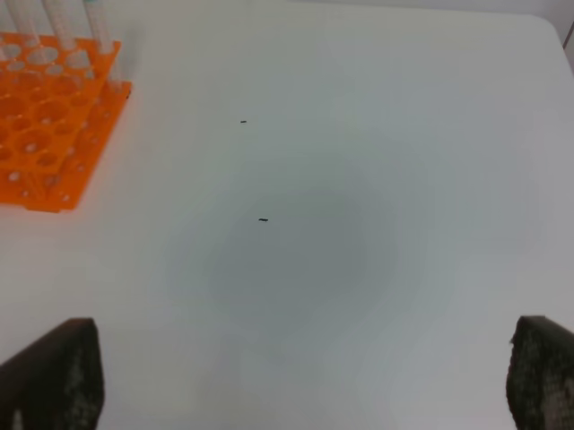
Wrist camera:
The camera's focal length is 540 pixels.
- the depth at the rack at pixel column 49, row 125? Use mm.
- 458mm.
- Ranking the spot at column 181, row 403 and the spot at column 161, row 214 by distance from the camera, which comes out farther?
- The spot at column 161, row 214.
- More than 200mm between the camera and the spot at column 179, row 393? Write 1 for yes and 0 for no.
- 1
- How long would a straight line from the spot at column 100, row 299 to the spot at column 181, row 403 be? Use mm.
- 106mm.
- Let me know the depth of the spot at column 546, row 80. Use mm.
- 600mm.
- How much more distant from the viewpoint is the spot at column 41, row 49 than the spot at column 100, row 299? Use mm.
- 78mm.
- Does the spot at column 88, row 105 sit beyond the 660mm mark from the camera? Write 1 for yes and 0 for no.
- 0
